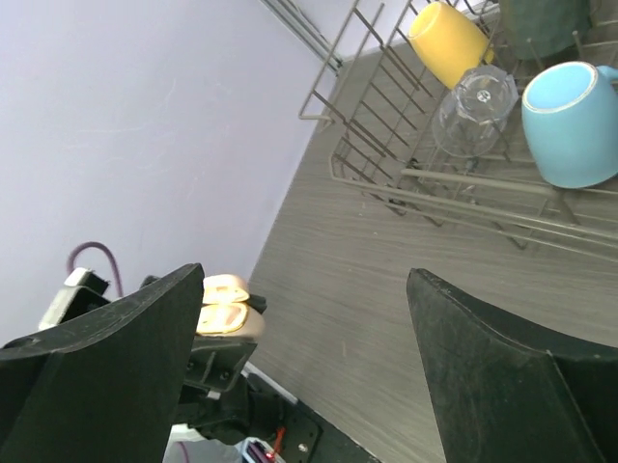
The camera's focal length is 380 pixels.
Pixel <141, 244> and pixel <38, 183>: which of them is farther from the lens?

The farther one is pixel <141, 244>.

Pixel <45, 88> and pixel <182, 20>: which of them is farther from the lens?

The farther one is pixel <182, 20>.

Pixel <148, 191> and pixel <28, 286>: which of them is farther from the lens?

The farther one is pixel <148, 191>.

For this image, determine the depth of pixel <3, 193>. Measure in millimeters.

Roughly 588 mm from the viewpoint.

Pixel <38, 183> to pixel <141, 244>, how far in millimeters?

It comes to 196 mm.

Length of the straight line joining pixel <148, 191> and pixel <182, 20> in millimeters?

My estimate is 337 mm.

